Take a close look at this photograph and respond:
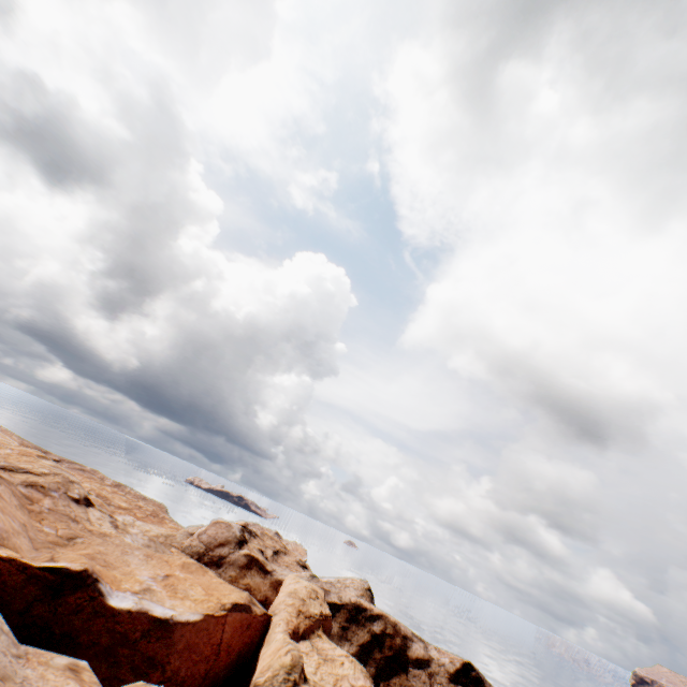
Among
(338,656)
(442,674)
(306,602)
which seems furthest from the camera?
(442,674)

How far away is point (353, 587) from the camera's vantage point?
4303cm

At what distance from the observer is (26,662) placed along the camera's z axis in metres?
12.8

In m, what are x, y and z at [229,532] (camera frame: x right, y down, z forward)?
(-14.48, 23.99, 43.50)

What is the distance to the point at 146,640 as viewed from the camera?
63.7ft

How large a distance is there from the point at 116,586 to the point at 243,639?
34.8 feet

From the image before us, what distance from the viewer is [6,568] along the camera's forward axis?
659 inches

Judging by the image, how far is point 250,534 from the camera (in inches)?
1967

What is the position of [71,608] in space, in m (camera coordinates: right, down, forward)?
(-14.47, 14.07, 18.27)

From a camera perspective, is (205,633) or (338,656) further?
(338,656)

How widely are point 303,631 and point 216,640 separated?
815 centimetres

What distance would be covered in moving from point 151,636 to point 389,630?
2751 cm

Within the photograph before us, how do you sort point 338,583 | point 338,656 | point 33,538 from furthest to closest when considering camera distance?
point 338,583 → point 338,656 → point 33,538

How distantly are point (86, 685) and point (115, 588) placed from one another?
25.4ft

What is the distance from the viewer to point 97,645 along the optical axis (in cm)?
1856

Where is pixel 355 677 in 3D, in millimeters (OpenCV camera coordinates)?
(916, 24823, 25500)

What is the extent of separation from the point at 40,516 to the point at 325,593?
29433mm

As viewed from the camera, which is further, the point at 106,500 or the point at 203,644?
the point at 106,500

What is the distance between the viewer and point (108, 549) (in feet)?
85.8

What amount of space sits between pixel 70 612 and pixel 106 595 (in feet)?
5.37

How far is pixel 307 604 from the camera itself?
30984 millimetres

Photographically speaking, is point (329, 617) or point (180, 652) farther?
point (329, 617)

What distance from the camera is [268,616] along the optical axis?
91.7 ft
